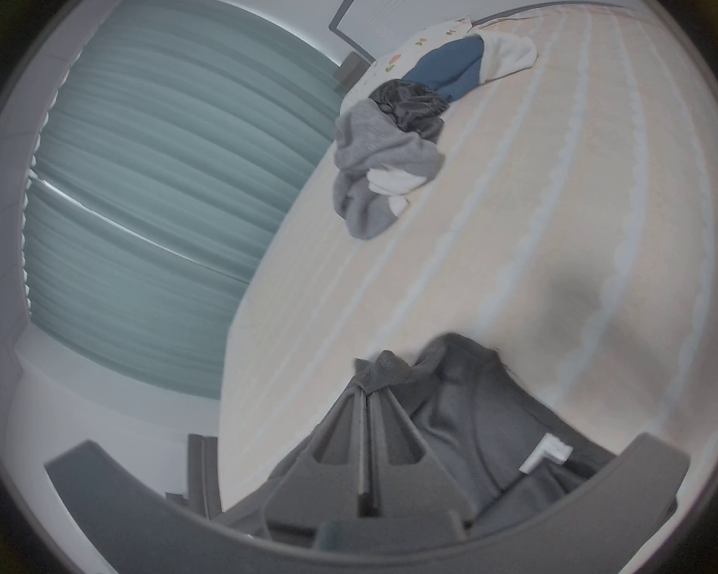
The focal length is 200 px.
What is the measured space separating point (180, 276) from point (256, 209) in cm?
80.2

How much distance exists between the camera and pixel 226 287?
1.424 metres

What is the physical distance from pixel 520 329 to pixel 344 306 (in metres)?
0.226

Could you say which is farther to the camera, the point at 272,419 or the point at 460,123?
the point at 272,419

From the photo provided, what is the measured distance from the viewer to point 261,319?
26.42 inches

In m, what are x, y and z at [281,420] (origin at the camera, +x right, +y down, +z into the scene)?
(-0.147, 0.251, 0.323)

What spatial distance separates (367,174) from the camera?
31.9 cm

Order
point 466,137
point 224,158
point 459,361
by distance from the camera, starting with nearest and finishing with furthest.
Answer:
1. point 459,361
2. point 466,137
3. point 224,158

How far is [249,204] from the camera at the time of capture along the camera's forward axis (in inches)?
47.81

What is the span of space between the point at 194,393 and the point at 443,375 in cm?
287.0

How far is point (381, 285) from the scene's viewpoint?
0.255 meters

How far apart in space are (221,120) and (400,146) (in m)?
1.405

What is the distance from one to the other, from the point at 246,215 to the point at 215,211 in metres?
0.220

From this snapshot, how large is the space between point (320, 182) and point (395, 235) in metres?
0.638

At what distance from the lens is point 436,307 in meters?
0.184

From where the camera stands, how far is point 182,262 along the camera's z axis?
1190mm

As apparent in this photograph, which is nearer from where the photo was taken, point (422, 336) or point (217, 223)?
point (422, 336)

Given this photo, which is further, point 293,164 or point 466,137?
point 293,164

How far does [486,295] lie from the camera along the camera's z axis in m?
0.151

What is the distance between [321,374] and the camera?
28.2 cm

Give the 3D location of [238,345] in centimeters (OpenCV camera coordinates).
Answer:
(-59.5, 29.2, 88.4)

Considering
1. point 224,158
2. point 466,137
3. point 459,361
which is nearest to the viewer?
point 459,361

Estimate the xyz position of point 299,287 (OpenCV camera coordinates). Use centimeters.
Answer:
(-14.3, 0.2, 47.3)
